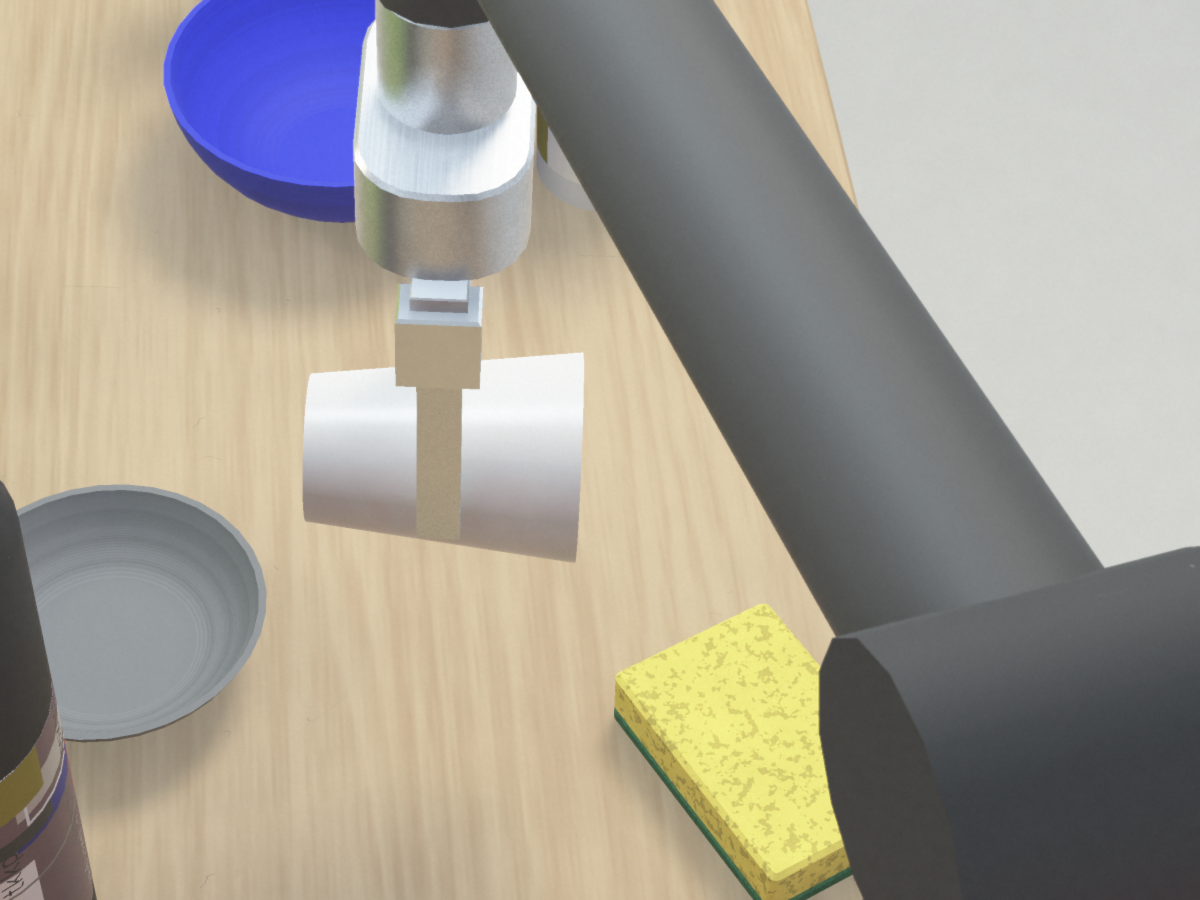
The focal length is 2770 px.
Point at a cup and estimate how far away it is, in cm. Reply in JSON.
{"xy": [497, 462], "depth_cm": 93.4}
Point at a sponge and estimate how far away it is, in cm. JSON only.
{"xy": [742, 750], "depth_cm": 103.0}
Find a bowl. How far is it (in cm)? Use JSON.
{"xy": [139, 605], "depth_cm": 109.8}
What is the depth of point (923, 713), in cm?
43.6
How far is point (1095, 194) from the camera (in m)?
2.30
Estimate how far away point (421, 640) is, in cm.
109.5
